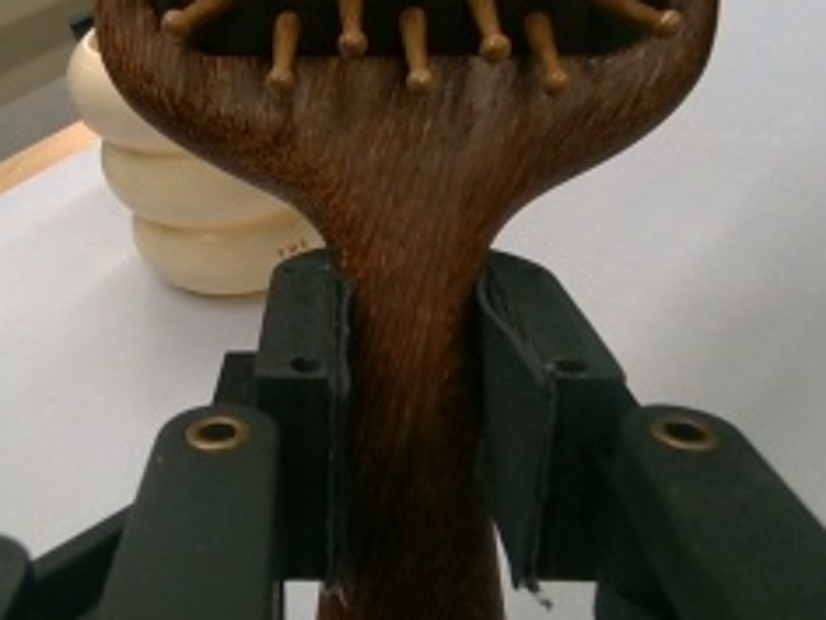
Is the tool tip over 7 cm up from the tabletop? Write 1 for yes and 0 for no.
1
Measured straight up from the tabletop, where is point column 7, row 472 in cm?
Its height is 0.0 cm.
